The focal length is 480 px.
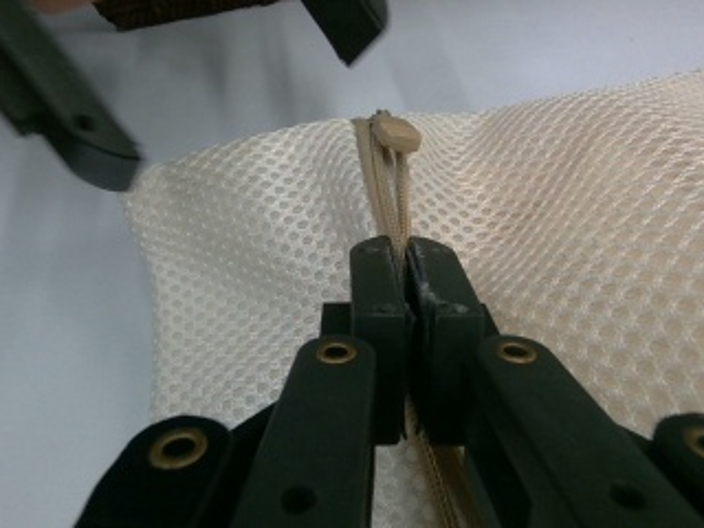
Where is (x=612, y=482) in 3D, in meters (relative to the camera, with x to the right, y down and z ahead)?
(0.026, 0.022, 0.046)

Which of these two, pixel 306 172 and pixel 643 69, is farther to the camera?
pixel 643 69

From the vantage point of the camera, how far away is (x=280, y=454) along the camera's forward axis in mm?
51

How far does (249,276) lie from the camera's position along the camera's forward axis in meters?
0.12

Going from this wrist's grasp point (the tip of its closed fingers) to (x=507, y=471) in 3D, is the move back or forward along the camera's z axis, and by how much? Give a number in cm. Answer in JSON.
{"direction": "back", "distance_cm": 5.0}

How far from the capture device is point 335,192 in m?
0.12

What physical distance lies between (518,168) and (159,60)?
0.643ft

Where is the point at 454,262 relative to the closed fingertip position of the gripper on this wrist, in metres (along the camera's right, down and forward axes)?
(0.005, -0.007, -0.028)

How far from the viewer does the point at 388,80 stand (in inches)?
8.48

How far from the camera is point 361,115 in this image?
205 millimetres

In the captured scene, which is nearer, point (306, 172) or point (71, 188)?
point (306, 172)

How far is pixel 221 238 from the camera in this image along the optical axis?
12.7cm

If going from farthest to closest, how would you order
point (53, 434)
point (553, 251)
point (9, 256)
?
point (9, 256), point (53, 434), point (553, 251)

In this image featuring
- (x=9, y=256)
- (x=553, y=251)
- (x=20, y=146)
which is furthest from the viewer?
(x=20, y=146)

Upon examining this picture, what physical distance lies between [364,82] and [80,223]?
0.13m

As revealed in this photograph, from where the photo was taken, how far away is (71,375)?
158mm

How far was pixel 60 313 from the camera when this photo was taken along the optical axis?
0.560ft

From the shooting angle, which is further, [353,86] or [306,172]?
[353,86]

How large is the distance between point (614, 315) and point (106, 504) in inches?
3.70

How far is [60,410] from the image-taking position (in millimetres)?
152

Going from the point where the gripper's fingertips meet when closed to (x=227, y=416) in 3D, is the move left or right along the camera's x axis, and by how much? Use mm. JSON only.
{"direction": "left", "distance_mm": 42}

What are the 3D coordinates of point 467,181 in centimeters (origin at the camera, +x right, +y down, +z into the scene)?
(3.4, -2.4, 13.8)

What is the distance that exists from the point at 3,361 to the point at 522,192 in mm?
175

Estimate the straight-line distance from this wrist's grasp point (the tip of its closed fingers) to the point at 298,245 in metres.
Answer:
0.03

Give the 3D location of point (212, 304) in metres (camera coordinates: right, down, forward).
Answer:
(-0.037, 0.011, 0.128)

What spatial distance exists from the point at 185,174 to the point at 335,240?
0.05m

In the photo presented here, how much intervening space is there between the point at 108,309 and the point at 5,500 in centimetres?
6.1
